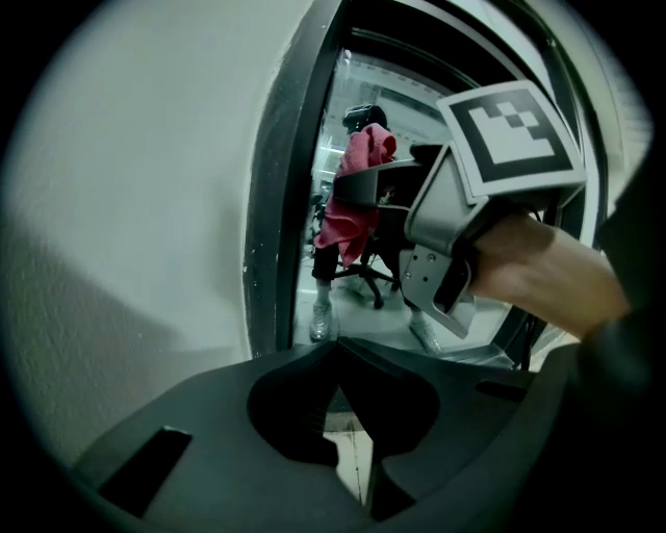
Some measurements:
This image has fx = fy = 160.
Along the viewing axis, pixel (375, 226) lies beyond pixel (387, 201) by 36 mm.
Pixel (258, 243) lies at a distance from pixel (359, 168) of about 118 mm.
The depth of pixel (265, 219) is 123 mm.
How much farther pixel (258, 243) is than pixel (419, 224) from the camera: 49 mm.
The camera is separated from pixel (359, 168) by 137 mm.
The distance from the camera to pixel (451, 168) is 61 mm.
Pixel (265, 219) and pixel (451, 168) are 133 mm apart.
